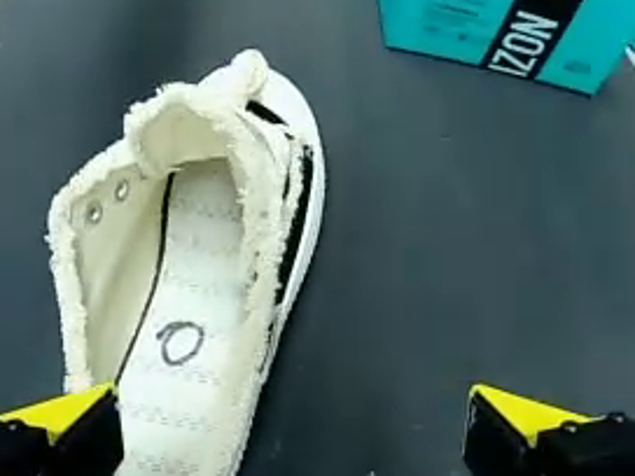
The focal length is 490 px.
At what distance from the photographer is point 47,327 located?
236mm

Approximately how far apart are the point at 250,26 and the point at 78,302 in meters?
0.29

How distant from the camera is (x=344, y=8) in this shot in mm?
412

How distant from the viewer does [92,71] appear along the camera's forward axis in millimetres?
327

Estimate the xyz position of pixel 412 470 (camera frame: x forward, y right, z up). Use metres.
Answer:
(0.237, 0.051, -0.123)

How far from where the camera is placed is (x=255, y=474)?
22.3 cm

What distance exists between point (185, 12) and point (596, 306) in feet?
1.31

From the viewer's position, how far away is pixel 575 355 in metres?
0.28

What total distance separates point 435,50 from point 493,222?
0.17 meters

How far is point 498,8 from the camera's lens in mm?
344

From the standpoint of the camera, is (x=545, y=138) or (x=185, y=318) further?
(x=545, y=138)

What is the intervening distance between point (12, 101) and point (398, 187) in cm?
28.6

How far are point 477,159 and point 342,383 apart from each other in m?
0.20

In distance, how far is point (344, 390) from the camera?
0.827ft

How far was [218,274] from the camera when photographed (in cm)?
24.9

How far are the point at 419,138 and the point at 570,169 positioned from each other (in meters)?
0.14

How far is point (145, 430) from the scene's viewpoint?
0.684ft

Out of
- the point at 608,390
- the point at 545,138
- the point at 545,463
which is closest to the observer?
the point at 545,463

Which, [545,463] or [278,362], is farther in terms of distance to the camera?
[278,362]

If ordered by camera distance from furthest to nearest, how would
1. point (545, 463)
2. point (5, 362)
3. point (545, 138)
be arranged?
point (545, 138), point (5, 362), point (545, 463)

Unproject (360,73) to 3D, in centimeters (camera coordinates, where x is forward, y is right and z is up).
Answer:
(37.1, 3.5, 12.9)

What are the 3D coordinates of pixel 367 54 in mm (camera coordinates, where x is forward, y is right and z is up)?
(384, 43, 150)

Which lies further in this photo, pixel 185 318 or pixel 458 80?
pixel 458 80
